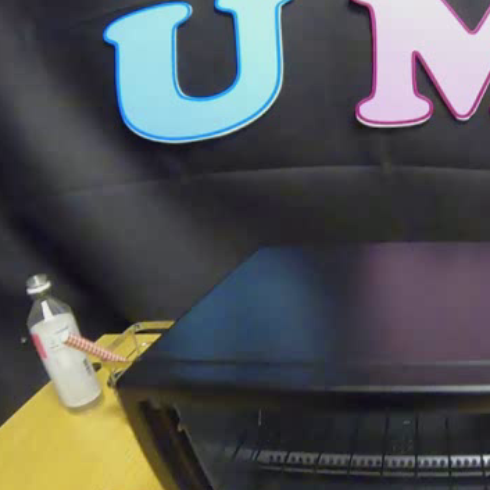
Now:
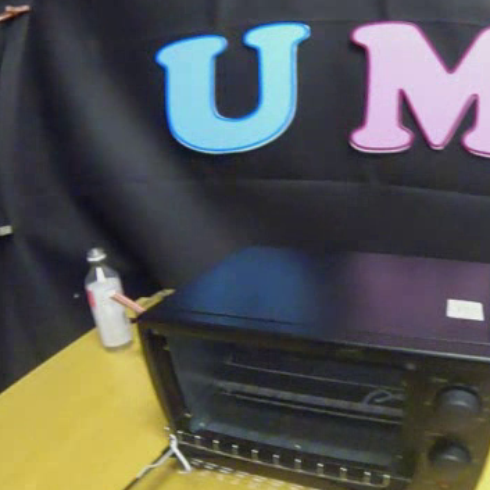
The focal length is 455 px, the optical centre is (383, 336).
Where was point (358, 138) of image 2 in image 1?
[366, 110]
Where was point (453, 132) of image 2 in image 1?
[480, 99]
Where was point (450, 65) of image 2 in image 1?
[471, 25]
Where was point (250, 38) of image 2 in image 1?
[222, 1]
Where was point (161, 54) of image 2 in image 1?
[111, 30]
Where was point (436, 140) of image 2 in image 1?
[461, 110]
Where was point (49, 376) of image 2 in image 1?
[6, 455]
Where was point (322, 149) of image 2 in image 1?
[317, 129]
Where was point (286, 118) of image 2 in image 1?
[272, 92]
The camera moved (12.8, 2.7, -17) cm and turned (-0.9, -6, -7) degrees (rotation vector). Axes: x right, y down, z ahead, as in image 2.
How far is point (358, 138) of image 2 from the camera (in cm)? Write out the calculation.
Match in image 1: (366, 110)
Lens distortion: too large to triangulate
Depth ≈ 76.1 cm
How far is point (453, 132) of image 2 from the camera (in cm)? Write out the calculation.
Match in image 1: (480, 99)
Lens distortion: too large to triangulate
Depth ≈ 73.8 cm
